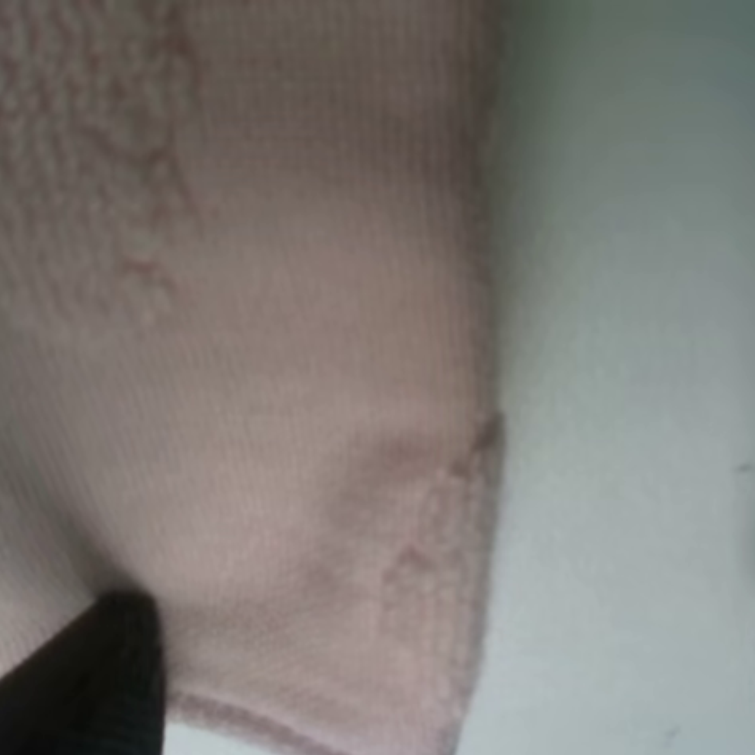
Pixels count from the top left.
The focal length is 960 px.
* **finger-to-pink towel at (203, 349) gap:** 4.9cm.
